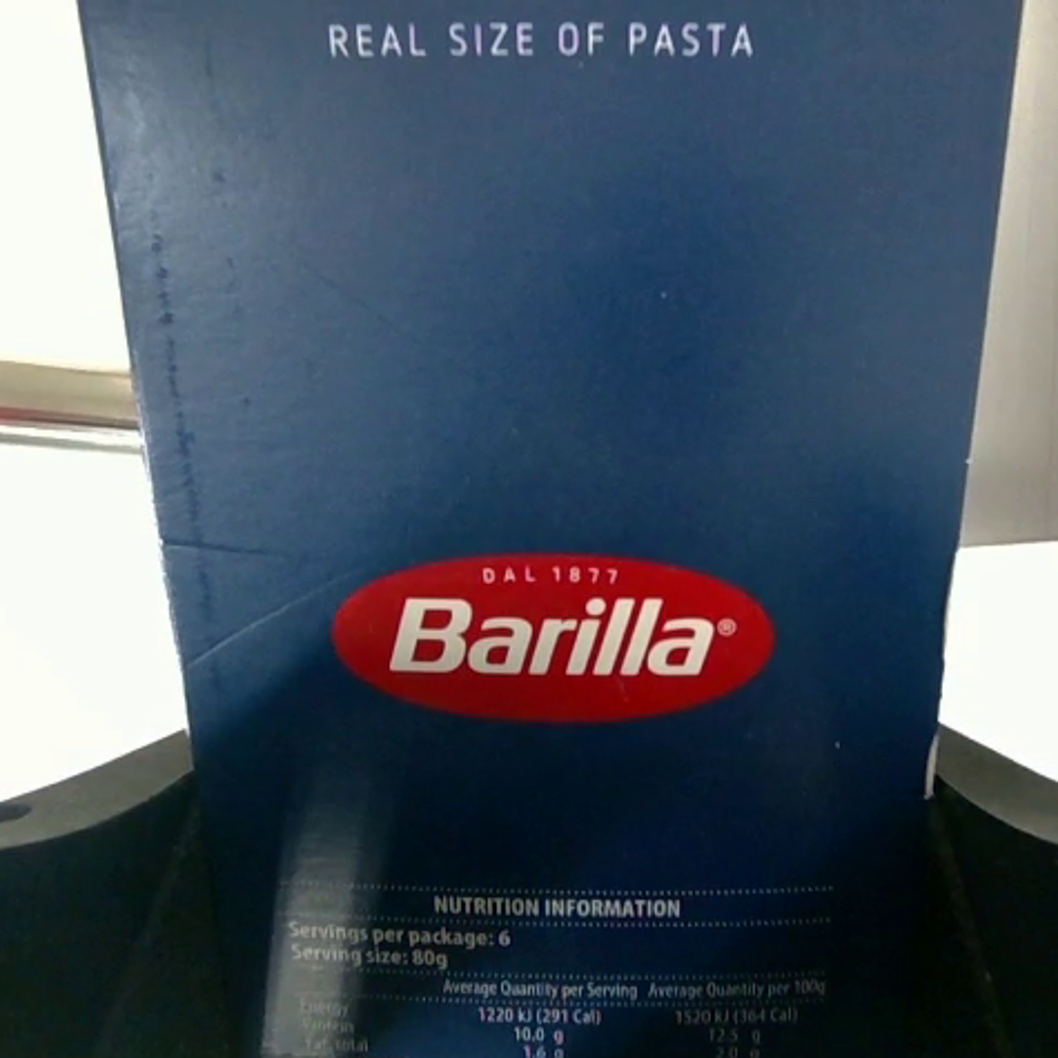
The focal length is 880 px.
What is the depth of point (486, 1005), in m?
0.083
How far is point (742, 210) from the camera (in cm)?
6.6
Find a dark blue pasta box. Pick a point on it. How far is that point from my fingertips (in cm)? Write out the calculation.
Where the fingertips would meet: pixel (585, 640), depth: about 14.9 cm
Dark blue pasta box: pixel (555, 402), depth: about 6.9 cm
Ahead = object depth - fingertip depth = 6.9 - 14.9 = -8.0 cm
Right of the fingertips: about 0.1 cm
Down from the fingertips: about -2.8 cm
Total distance = sqrt(ahead^2 + right^2 + down^2) = sqrt((-8.0)^2 + 0.1^2 + (-2.8)^2) = 8.5 cm
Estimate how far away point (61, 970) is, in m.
0.061
